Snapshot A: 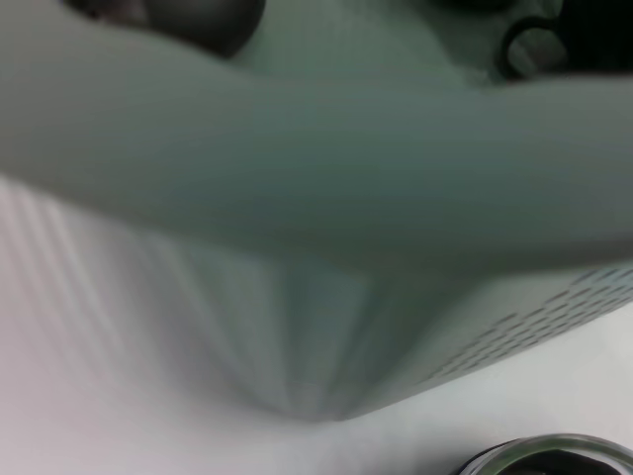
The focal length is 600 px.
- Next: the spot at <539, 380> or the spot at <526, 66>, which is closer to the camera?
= spot at <539, 380>
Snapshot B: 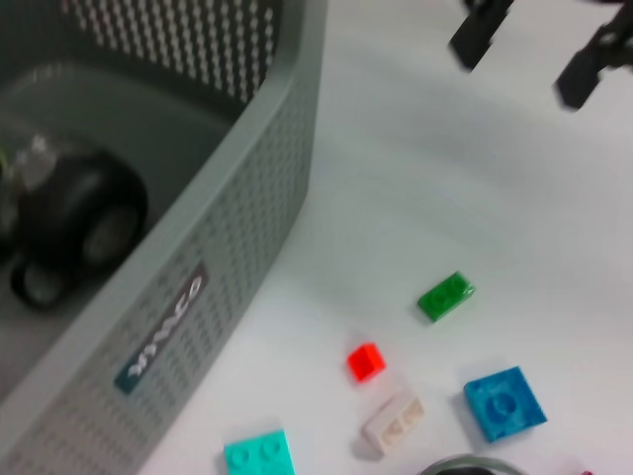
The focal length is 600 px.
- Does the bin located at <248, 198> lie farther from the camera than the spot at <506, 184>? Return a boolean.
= False
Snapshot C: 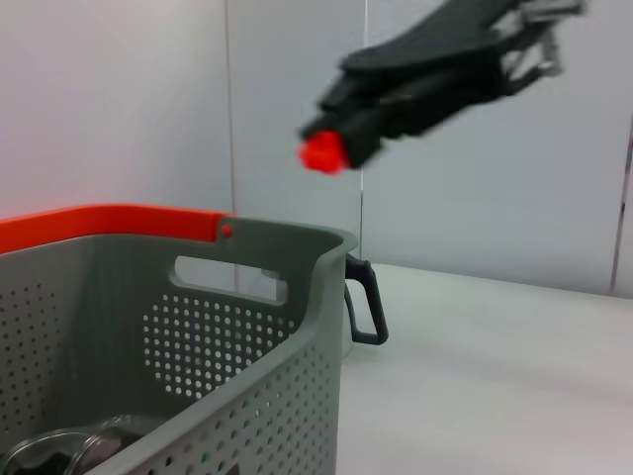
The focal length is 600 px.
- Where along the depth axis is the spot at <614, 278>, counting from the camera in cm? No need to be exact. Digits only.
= 86
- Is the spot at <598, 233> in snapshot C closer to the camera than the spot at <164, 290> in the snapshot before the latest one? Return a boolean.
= False
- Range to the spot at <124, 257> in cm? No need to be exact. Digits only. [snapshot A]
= 23
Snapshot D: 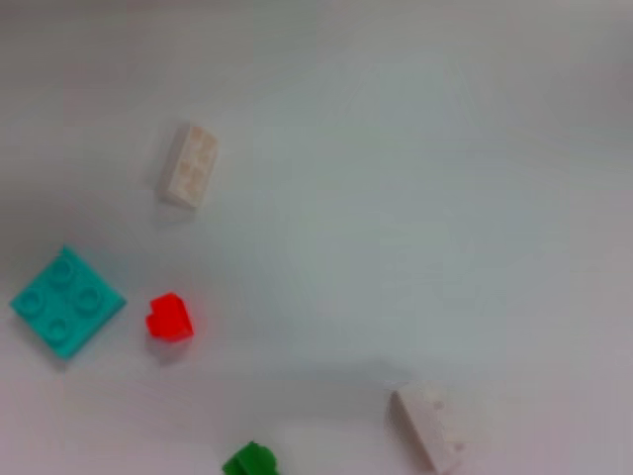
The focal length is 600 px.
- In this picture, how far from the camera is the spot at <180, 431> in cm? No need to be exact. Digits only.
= 23
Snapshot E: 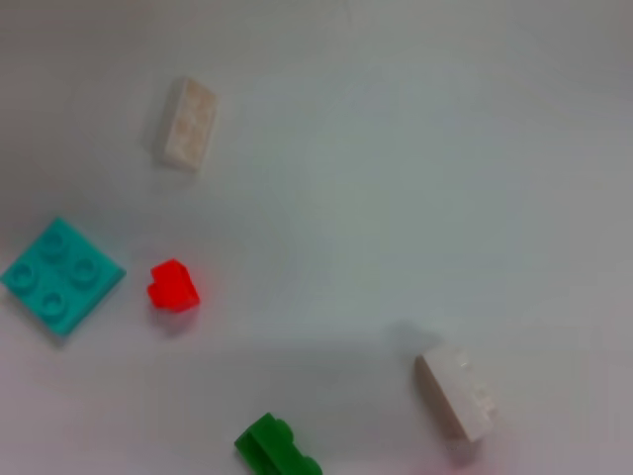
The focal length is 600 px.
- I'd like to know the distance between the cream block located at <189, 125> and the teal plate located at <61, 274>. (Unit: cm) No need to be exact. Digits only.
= 7
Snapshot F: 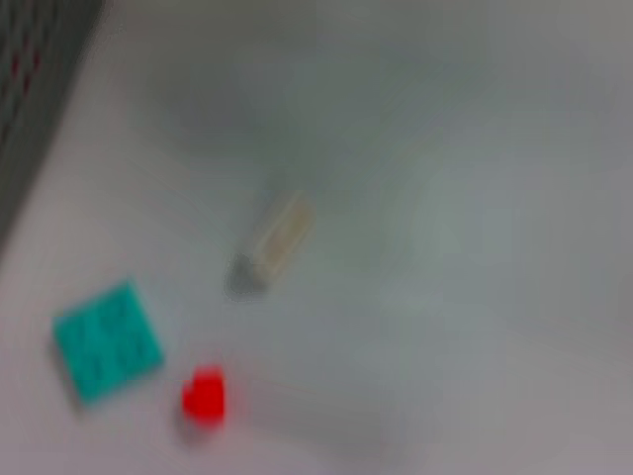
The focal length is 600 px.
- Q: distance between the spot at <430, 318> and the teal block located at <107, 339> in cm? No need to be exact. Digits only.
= 13
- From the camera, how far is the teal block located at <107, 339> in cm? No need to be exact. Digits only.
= 23
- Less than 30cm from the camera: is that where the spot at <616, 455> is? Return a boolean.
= True
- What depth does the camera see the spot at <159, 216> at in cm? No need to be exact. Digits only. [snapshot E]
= 23
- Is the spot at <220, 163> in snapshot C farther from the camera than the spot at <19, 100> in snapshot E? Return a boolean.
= True
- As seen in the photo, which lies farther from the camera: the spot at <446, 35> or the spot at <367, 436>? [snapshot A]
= spot at <446, 35>
